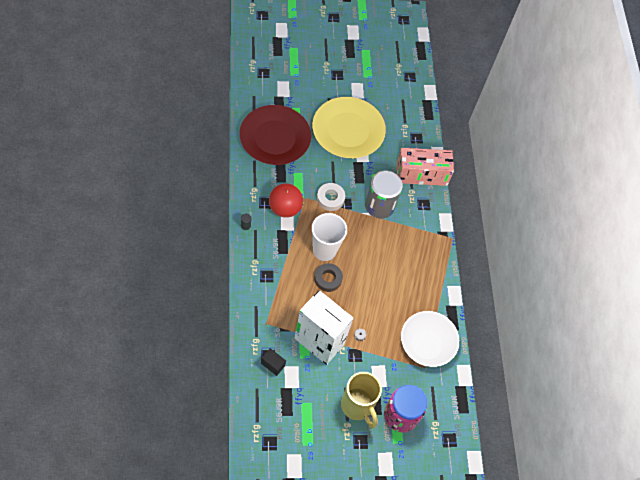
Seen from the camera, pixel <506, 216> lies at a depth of 2.6 m.
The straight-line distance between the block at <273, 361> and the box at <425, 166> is 0.6 m.
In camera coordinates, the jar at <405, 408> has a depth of 1.8 m.
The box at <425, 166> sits 2.1 m from the camera.
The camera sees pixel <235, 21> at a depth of 2.4 m.
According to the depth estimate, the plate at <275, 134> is 2.2 m from the camera.
